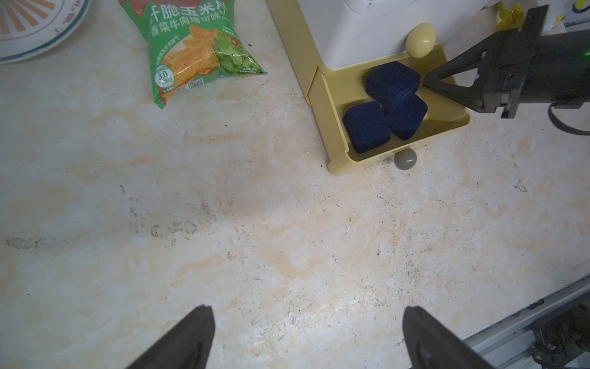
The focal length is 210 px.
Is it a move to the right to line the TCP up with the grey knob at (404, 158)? Yep
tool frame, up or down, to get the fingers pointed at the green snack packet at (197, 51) Up
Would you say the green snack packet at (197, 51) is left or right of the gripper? Left
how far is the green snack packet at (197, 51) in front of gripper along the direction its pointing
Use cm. 19.3 centimetres
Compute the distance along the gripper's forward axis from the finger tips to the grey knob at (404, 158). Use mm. 201 millimetres
